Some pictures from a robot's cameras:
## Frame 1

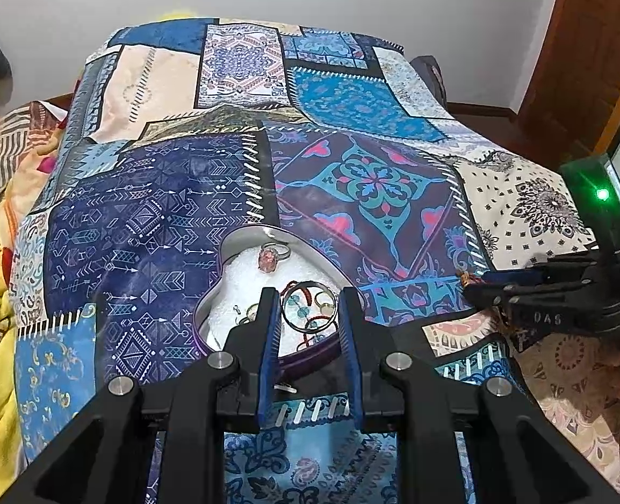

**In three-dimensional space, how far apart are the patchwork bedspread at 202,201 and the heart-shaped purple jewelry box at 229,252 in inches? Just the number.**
2.8

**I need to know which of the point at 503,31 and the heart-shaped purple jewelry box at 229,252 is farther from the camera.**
point at 503,31

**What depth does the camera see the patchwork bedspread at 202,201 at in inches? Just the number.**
10.1

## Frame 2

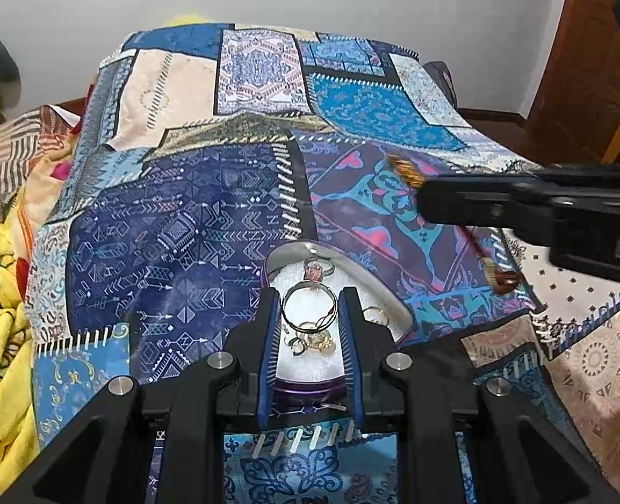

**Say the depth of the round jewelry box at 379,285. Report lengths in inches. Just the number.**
8.0

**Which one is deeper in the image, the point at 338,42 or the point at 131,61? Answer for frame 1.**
point at 338,42

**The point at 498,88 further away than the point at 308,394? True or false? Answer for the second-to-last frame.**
true

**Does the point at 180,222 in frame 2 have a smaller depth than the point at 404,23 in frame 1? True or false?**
true

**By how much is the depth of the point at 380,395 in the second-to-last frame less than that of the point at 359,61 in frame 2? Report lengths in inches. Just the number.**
22.2

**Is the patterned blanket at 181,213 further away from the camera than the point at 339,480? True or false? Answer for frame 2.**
true

